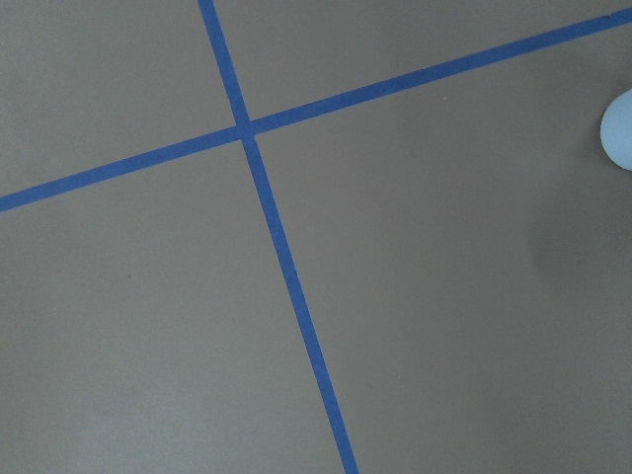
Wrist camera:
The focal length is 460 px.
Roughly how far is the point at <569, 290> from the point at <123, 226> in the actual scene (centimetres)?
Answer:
32.9 cm
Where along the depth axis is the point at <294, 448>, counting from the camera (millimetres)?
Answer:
348 mm
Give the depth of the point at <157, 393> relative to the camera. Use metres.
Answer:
0.339 m
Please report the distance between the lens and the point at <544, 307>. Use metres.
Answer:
0.342 m
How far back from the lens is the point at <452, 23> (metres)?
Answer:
0.319 m
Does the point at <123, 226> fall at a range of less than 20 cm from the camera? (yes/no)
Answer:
no
